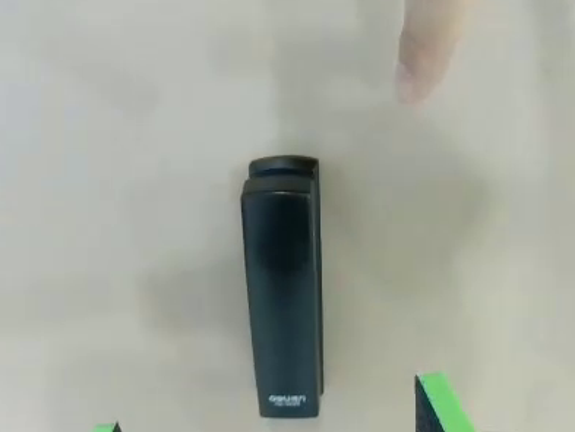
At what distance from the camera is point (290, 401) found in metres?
0.223

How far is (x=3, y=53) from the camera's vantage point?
229 millimetres

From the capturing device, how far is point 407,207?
0.828ft

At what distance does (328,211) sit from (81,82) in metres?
0.133

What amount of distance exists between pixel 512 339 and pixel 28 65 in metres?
0.285

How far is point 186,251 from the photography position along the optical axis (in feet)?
0.811

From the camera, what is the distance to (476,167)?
0.828 feet

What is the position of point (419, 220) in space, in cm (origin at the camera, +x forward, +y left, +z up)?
(25.4, -6.4, -0.2)

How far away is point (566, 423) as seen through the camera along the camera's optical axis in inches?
10.67

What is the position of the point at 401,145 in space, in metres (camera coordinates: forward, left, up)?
(0.248, -0.055, 0.034)

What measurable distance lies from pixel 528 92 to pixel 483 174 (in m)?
0.050

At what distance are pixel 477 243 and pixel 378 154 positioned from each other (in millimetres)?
68

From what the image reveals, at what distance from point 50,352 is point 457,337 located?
212mm

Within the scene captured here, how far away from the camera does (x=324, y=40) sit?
0.787 ft

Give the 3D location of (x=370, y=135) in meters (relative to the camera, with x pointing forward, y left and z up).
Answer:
(0.247, -0.039, 0.038)

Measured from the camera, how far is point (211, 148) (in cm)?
24.2

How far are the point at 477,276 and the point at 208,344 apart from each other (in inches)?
5.53

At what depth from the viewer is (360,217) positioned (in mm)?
251
